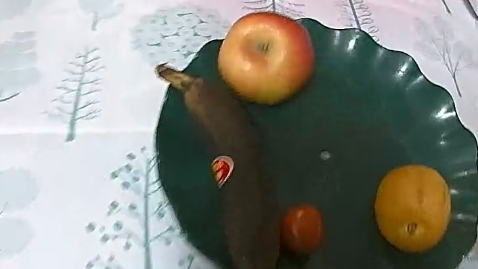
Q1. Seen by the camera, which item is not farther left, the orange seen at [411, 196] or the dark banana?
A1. the orange

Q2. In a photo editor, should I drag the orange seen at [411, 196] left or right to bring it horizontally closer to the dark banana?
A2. left

